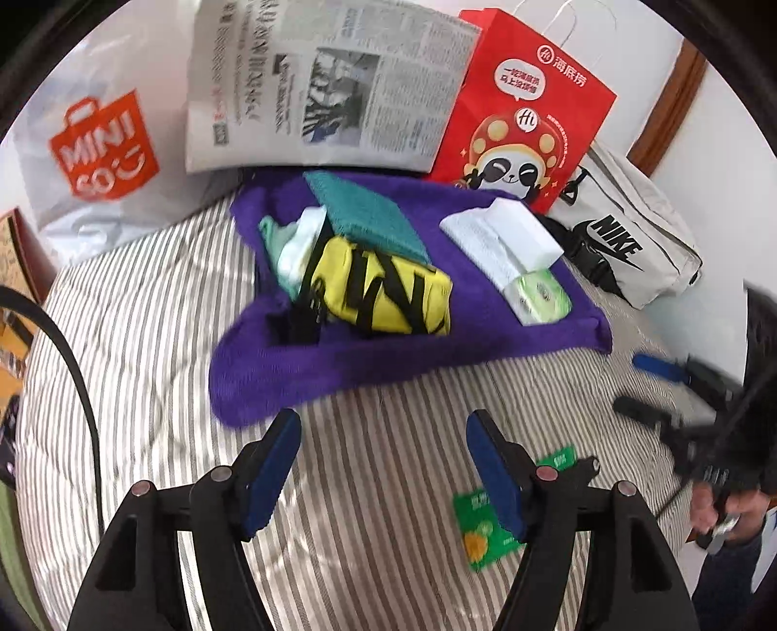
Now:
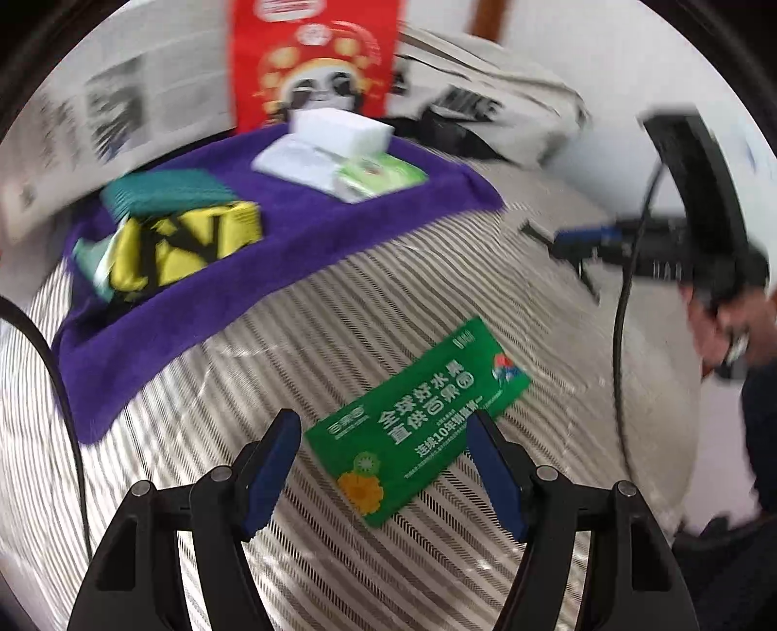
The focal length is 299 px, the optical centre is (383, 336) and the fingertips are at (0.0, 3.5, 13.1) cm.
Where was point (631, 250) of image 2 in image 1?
[695, 453]
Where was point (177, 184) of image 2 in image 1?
[384, 218]
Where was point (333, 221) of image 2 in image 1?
[510, 335]
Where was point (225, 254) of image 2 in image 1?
[430, 326]
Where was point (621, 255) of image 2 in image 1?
[685, 453]
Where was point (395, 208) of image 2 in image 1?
[546, 334]
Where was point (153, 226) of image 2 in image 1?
[361, 255]
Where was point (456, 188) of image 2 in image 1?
[589, 329]
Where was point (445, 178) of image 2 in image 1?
[585, 319]
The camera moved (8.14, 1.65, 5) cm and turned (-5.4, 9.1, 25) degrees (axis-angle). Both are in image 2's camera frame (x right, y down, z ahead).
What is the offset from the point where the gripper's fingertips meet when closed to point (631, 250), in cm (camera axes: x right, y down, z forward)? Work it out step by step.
Same point in image 1: (695, 453)
Lens distortion: too large to triangulate
Depth: about 13.1 cm
Right of the camera: about 15.3 cm
Down from the camera: about -5.3 cm
From the fingertips = (right, down, depth) - fingertips = (15.3, -5.3, 13.1) - (0.0, 3.5, 13.1) = (15.3, -8.8, 0.0) cm
Between the fingers? no
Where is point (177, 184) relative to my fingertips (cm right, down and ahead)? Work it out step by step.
Same point in image 1: (384, 218)
Lens distortion: too large to triangulate
Depth: about 17.1 cm
Right of the camera: about -16.2 cm
Down from the camera: about -12.0 cm
From the fingertips = (right, down, depth) - fingertips = (-16.2, -12.0, 17.1) - (0.0, 3.5, 13.1) = (-16.2, -15.5, 4.0) cm
Between the fingers? no
